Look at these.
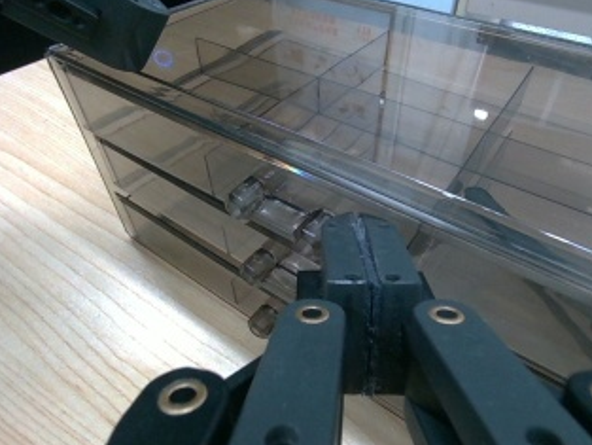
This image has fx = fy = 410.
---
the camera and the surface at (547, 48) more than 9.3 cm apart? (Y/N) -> Y
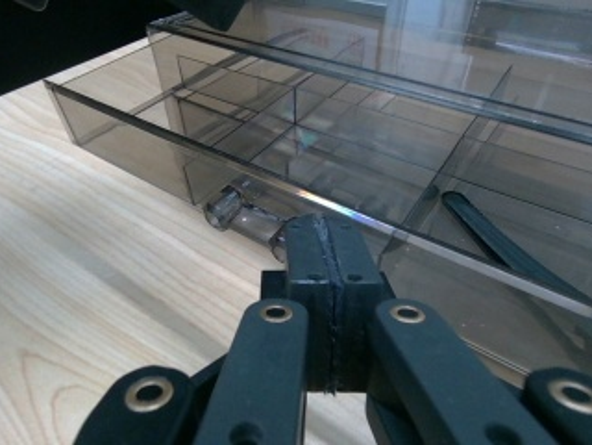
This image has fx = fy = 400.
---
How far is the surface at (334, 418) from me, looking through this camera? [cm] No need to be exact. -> 16 cm
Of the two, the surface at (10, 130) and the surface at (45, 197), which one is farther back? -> The surface at (10, 130)
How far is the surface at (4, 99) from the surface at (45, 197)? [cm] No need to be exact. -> 18 cm
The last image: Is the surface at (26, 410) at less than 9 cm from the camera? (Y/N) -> N
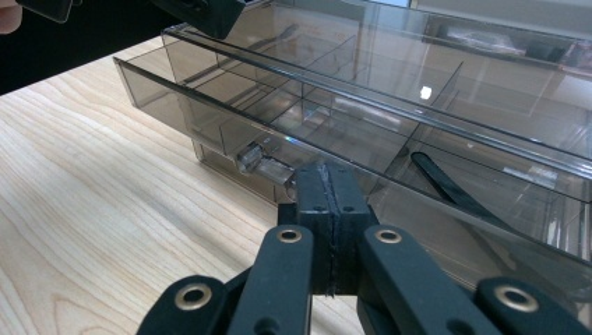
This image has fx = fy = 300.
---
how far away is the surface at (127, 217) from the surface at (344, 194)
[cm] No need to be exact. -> 18 cm
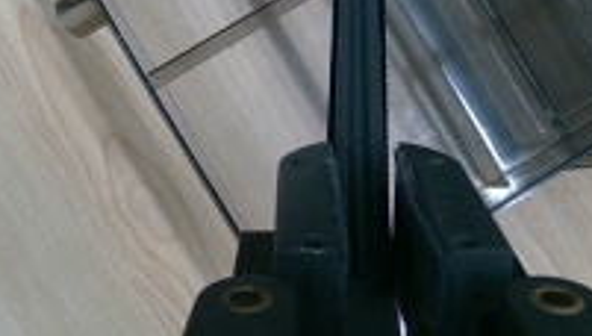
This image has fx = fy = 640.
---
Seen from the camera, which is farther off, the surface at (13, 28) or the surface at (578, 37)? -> The surface at (13, 28)
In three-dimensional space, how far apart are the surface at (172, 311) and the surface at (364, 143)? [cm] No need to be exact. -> 16 cm
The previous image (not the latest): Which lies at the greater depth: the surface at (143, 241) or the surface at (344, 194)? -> The surface at (143, 241)
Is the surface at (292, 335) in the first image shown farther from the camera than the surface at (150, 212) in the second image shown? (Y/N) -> N
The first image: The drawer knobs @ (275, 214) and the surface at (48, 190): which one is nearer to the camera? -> The drawer knobs @ (275, 214)
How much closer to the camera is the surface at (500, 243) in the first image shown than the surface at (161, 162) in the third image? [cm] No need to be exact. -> 18 cm
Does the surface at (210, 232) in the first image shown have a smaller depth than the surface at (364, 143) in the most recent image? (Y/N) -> N
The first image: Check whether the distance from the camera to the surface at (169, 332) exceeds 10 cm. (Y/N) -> Y
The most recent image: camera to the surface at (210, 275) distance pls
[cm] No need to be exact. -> 24 cm
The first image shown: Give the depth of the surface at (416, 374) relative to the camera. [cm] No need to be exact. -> 7 cm
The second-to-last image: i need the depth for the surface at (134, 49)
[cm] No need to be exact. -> 41 cm
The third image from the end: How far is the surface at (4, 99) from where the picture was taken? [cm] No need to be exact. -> 37 cm
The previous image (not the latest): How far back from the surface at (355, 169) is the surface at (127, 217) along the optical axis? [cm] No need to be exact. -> 11 cm
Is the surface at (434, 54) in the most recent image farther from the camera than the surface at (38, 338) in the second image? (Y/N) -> Y
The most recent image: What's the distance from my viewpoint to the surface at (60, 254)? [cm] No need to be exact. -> 23 cm
